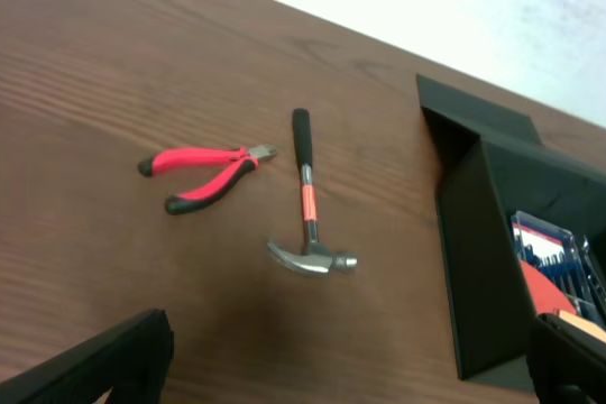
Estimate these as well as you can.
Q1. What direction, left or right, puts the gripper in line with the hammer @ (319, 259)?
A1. left

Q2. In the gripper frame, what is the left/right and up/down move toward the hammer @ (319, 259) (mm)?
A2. 22 mm to the left / 82 mm down

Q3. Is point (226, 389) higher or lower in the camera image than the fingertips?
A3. lower

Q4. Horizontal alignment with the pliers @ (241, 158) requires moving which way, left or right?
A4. left

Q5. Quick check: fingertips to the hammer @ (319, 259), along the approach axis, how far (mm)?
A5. 150 mm

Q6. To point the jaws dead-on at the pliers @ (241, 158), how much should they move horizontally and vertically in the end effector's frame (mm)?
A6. 89 mm to the left / 27 mm down

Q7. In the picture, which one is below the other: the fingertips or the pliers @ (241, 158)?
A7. the fingertips

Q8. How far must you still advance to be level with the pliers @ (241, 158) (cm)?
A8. 21.3 cm

